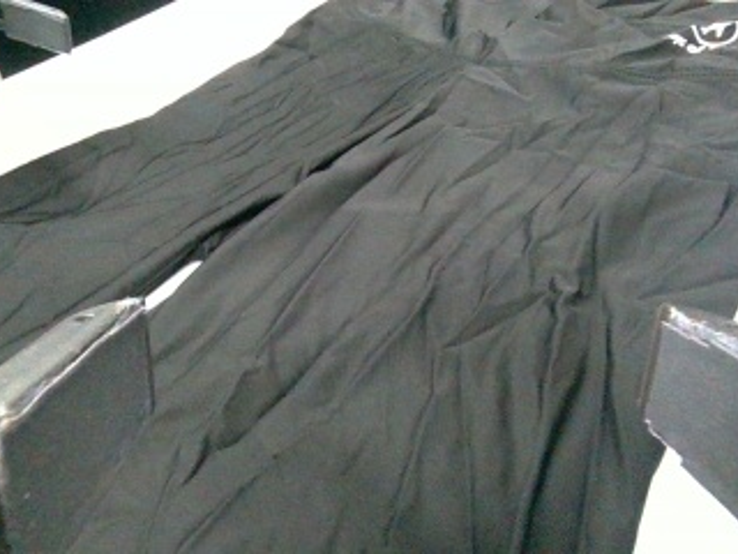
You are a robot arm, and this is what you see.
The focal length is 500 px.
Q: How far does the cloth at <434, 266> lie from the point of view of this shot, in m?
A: 0.20 meters
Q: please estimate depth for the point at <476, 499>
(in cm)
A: 14 centimeters
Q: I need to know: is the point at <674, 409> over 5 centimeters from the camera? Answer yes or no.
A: yes
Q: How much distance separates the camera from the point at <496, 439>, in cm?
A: 15 centimeters
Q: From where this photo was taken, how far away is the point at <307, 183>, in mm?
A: 240 millimeters
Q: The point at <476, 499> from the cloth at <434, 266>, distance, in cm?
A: 9 centimeters
